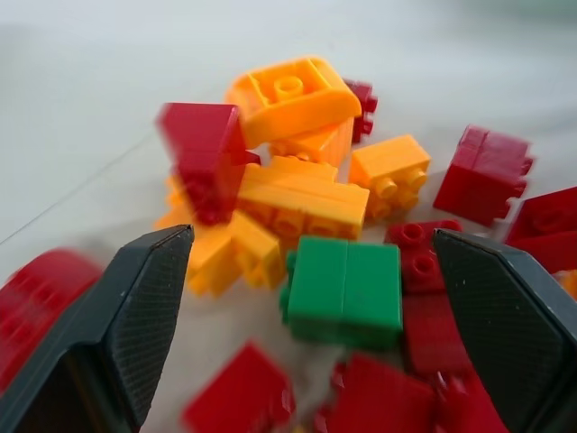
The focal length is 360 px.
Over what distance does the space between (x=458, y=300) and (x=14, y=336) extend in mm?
138

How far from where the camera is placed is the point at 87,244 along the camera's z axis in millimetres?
172

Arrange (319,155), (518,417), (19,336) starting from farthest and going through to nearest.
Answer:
(319,155) > (19,336) > (518,417)

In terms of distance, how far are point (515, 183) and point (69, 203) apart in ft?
0.717

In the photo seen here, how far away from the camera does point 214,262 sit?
5.56 inches

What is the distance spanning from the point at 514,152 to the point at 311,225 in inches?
3.81

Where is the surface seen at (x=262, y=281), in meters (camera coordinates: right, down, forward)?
(-0.011, 0.027, 0.152)

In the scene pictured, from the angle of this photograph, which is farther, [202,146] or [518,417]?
[202,146]

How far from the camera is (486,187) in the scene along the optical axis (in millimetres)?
154

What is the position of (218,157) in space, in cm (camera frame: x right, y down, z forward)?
(-2.5, -2.2, 12.9)

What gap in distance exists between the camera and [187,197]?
0.454 feet

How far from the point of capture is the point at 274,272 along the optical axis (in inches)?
5.80

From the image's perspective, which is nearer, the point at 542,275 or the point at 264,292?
the point at 542,275

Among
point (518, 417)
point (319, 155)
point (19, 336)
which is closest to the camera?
point (518, 417)

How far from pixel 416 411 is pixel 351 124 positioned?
0.133m

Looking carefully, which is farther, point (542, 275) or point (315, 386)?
point (315, 386)

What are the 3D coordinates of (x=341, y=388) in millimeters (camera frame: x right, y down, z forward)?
(17, 54, 112)

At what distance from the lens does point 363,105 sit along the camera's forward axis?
7.39 inches

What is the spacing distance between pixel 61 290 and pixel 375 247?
0.377 feet

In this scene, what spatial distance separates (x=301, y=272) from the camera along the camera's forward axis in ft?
0.422

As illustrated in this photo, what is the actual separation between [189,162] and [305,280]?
2.35 inches

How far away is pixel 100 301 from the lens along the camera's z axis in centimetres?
6.2

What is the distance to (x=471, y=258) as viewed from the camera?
3.27 inches
